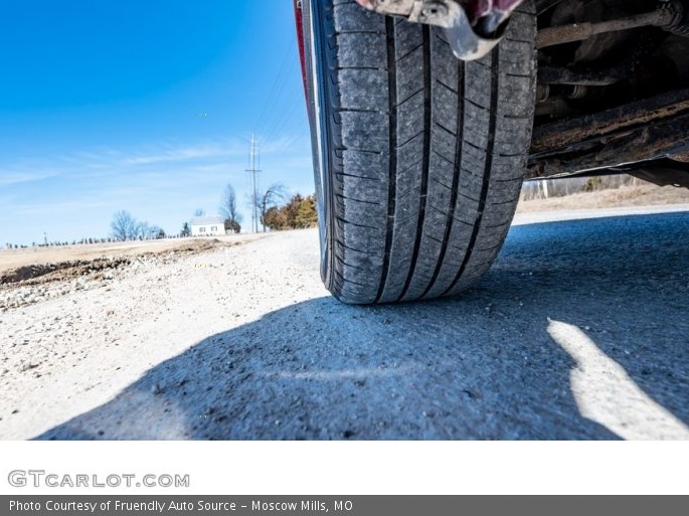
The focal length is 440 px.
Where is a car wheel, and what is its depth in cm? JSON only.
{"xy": [413, 147], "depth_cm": 53.5}
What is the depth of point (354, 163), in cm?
53.7
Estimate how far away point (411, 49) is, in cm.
49.4
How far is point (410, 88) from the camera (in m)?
0.505
